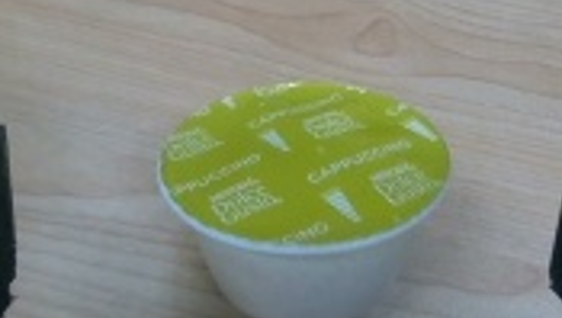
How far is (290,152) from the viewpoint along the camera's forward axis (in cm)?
13.3

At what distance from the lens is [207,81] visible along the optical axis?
0.181 m

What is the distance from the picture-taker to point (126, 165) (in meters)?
0.165

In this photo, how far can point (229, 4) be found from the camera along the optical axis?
19.6 cm

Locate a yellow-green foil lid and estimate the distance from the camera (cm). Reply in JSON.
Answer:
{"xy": [306, 194], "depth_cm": 12.4}

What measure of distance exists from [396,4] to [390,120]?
0.074 m

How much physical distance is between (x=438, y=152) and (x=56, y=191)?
0.284ft

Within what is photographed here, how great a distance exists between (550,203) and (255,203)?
84 millimetres

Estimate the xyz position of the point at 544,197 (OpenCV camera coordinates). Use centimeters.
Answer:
(6.2, 0.9, 17.3)

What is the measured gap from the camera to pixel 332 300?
128 millimetres

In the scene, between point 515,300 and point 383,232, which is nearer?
point 383,232

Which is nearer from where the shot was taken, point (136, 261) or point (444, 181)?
point (444, 181)

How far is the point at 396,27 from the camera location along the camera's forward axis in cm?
19.8

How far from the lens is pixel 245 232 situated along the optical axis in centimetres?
11.7

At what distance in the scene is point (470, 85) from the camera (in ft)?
0.620

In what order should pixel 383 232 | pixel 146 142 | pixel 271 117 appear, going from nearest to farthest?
pixel 383 232 < pixel 271 117 < pixel 146 142

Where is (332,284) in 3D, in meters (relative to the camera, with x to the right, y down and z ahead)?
(0.009, 0.022, 0.123)
